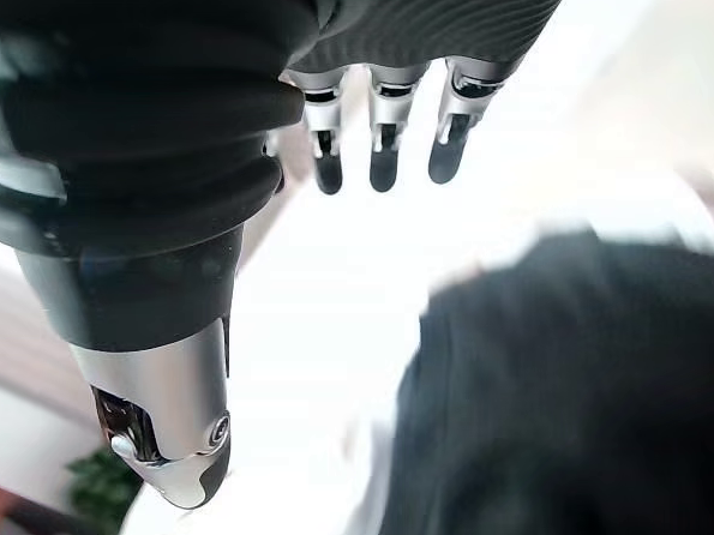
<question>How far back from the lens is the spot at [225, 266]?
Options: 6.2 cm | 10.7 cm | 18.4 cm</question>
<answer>6.2 cm</answer>
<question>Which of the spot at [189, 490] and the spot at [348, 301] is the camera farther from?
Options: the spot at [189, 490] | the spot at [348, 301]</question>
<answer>the spot at [348, 301]</answer>
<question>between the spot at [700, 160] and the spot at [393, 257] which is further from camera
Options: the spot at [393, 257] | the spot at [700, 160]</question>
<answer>the spot at [393, 257]</answer>
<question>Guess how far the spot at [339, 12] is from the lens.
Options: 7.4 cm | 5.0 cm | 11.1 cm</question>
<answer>7.4 cm</answer>
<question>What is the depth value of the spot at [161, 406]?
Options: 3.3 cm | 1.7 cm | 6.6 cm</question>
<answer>6.6 cm</answer>
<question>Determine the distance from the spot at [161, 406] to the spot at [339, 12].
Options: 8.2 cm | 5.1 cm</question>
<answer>8.2 cm</answer>
